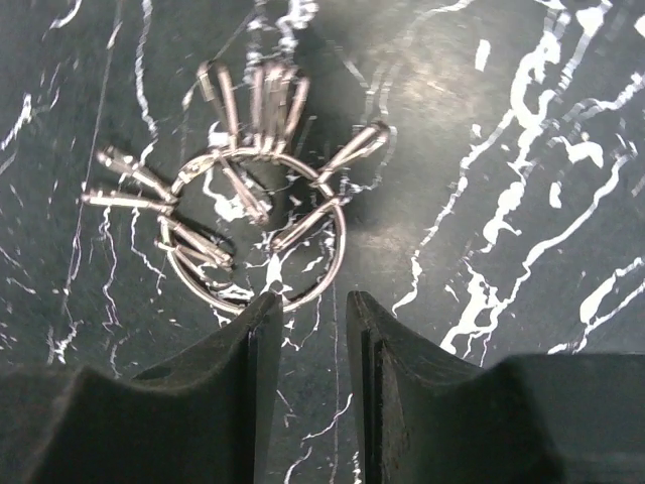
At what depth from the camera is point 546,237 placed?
0.181m

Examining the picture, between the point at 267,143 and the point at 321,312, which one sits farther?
the point at 321,312

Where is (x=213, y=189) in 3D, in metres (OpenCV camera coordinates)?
(-0.048, -0.025, 0.174)

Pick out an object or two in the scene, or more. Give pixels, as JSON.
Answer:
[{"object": "thin silvery wire ring", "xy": [340, 247]}]

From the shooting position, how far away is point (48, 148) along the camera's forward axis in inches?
6.57

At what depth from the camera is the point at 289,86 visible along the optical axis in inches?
6.11

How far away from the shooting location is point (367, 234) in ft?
0.598

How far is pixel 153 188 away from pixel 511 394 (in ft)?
0.551

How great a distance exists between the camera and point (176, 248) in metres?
0.185

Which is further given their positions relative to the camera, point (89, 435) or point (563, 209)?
point (563, 209)

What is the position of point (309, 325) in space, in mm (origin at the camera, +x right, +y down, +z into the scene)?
(-7, 41, 204)

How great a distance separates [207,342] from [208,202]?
9.6 centimetres

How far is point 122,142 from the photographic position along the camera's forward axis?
0.166 meters

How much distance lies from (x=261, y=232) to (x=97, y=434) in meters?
0.147

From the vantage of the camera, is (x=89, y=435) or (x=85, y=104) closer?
(x=89, y=435)

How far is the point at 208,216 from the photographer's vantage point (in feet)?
0.589

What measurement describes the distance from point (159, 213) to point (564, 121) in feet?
0.576

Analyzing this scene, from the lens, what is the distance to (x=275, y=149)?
6.49 inches
